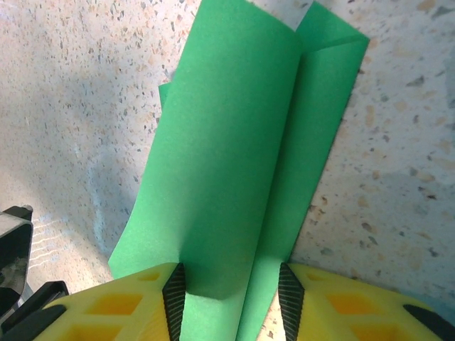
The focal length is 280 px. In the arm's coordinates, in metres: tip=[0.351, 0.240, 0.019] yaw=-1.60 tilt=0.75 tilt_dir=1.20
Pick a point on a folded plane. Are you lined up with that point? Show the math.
Folded plane: pixel (242, 142)
Spot straight below the gripper: (232, 276)
Gap right in the image: about 0.010 m
Gap up in the image: about 0.046 m
Image right, in the arm's axes = (cos(yaw), sin(yaw)) = (cos(-1.60), sin(-1.60)) = (-0.029, -1.000)
Image up, in the arm's axes = (-sin(yaw), cos(yaw)) = (1.000, -0.029)
Move = gap right * image right + gap up * image up = 0.010 * (-0.029, -1.000) + 0.046 * (1.000, -0.029) = (0.046, -0.011) m
Goal = tip + move = (0.351, 0.240) + (0.046, -0.011) = (0.397, 0.229) m
Length of the move = sqrt(0.046^2 + (-0.011)^2) = 0.047 m
Lined up (within 0.02 m)? 0.047 >= 0.02, so no
